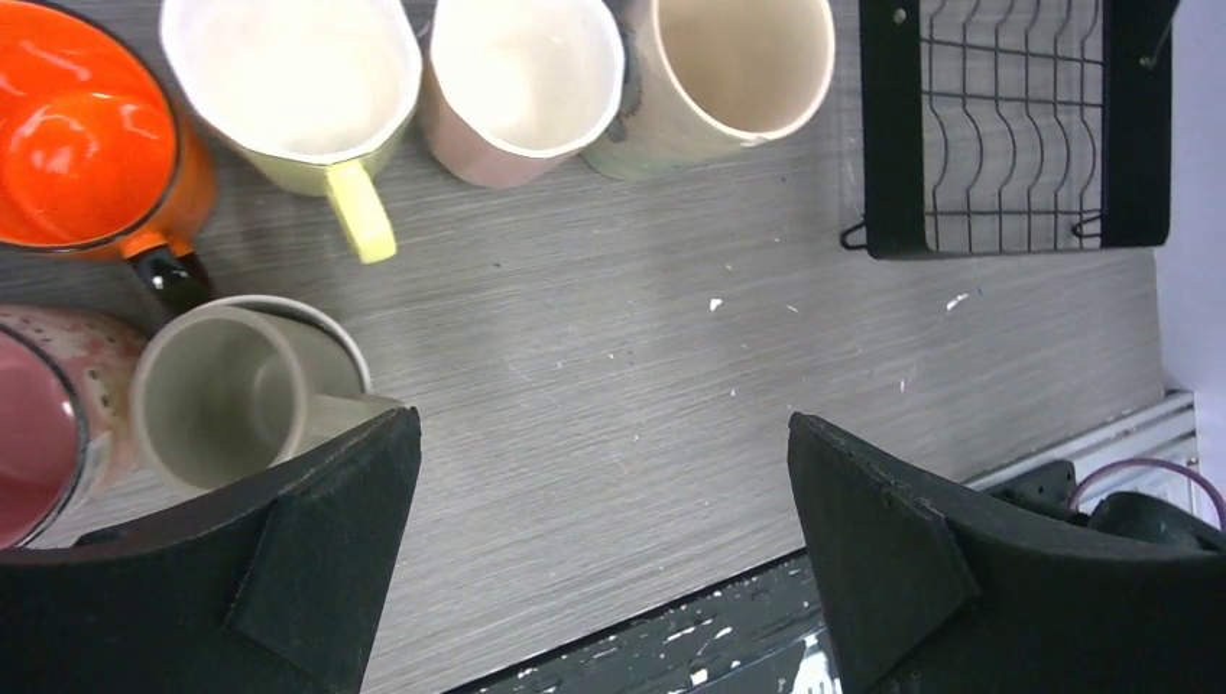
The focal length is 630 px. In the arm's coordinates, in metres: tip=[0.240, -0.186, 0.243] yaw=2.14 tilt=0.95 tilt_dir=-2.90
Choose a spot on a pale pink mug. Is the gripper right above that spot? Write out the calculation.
Pale pink mug: at (70, 350)
Where the gripper would land: (447, 384)
Offset right in the picture ~ -0.142 m
Offset up in the picture ~ 0.019 m
Picture right, in the arm's axes = (cos(yaw), sin(yaw)) = (cos(2.14), sin(2.14)) = (-0.539, 0.842)
Picture up, in the arm's axes = (-sin(yaw), cos(yaw)) = (-0.842, -0.539)
Move = offset right * picture right + offset up * picture up = -0.142 * (-0.539, 0.842) + 0.019 * (-0.842, -0.539) = (0.061, -0.130) m
Target = tip + move = (0.240, -0.186) + (0.061, -0.130) = (0.301, -0.316) m
Distance to move = sqrt(0.061**2 + (-0.130)**2) = 0.144 m
Lined up (within 0.02 m)? 0.144 >= 0.02, so no
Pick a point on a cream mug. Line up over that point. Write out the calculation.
Cream mug: at (729, 58)
Where the gripper would land: (447, 384)
Offset right in the picture ~ 0.131 m
Offset up in the picture ~ 0.174 m
Picture right, in the arm's axes = (cos(yaw), sin(yaw)) = (cos(2.14), sin(2.14)) = (-0.539, 0.842)
Picture up, in the arm's axes = (-sin(yaw), cos(yaw)) = (-0.842, -0.539)
Move = offset right * picture right + offset up * picture up = 0.131 * (-0.539, 0.842) + 0.174 * (-0.842, -0.539) = (-0.217, 0.017) m
Target = tip + move = (0.240, -0.186) + (-0.217, 0.017) = (0.023, -0.169) m
Distance to move = sqrt((-0.217)**2 + 0.017**2) = 0.218 m
Already lined up (within 0.02 m)? 0.218 >= 0.02, so no
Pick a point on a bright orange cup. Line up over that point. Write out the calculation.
Bright orange cup: at (109, 184)
Where the gripper would land: (447, 384)
Offset right in the picture ~ -0.156 m
Offset up in the picture ~ 0.096 m
Picture right, in the arm's axes = (cos(yaw), sin(yaw)) = (cos(2.14), sin(2.14)) = (-0.539, 0.842)
Picture up, in the arm's axes = (-sin(yaw), cos(yaw)) = (-0.842, -0.539)
Move = offset right * picture right + offset up * picture up = -0.156 * (-0.539, 0.842) + 0.096 * (-0.842, -0.539) = (0.003, -0.183) m
Target = tip + move = (0.240, -0.186) + (0.003, -0.183) = (0.243, -0.369) m
Distance to move = sqrt(0.003**2 + (-0.183)**2) = 0.183 m
Already lined up (within 0.02 m)? 0.183 >= 0.02, so no
